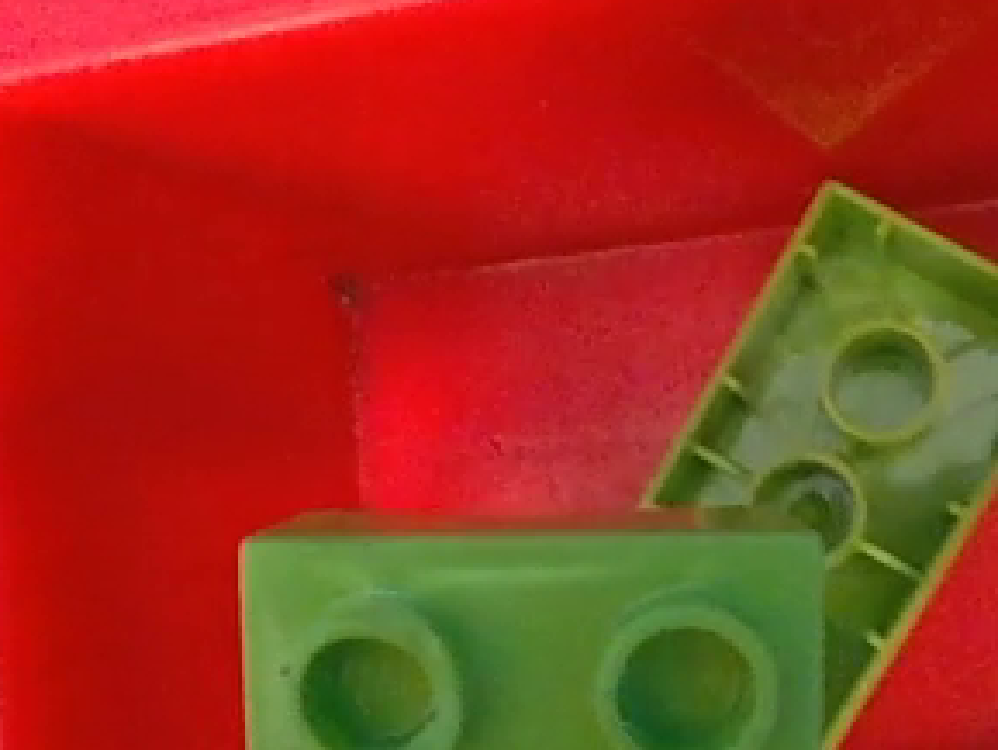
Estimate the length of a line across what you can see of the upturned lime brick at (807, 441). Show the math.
Actual size ≈ 3.1 cm
Opposite edges: (711, 382), (962, 535)
Size in the image = √((962 - 711)² + (535 - 382)²) = 294 px
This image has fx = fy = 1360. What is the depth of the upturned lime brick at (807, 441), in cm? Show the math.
Depth = focal length · actual size / size in the image = 1360 · 3.1 / 294 = 14.3 cm
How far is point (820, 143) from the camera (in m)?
0.14
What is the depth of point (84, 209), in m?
0.12
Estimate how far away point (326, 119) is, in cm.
11.9
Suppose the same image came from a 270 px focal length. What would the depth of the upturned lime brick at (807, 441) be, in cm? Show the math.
Depth = focal length · actual size / size in the image = 270 · 3.1 / 294 = 2.8 cm
